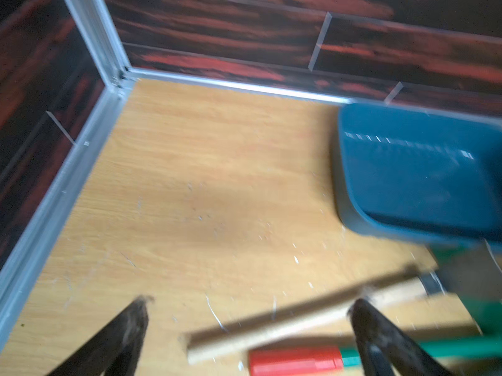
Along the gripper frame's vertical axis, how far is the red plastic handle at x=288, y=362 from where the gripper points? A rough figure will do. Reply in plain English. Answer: The vertical component of the red plastic handle at x=288, y=362's offset from the gripper axis, in the wrist image, is 21 centimeters down.
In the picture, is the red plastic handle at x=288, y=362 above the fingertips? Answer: No.
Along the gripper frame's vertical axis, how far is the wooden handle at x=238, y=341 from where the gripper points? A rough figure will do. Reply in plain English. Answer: The vertical component of the wooden handle at x=238, y=341's offset from the gripper axis, in the wrist image, is 20 centimeters down.
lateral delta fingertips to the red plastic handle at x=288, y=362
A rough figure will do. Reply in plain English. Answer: The side-to-side move that centers the gripper on the red plastic handle at x=288, y=362 is 6 centimeters to the right.
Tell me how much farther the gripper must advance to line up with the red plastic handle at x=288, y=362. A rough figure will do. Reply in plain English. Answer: Measured along the approach axis, the fingertips are short of the red plastic handle at x=288, y=362 by 8 centimeters.
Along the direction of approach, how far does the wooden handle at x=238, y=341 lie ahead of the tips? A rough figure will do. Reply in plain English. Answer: Looking down the gripper's axis, the fingertips are behind the wooden handle at x=238, y=341 by 10 centimeters.
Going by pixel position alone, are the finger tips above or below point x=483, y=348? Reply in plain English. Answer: The finger tips appear above point x=483, y=348 in the image.
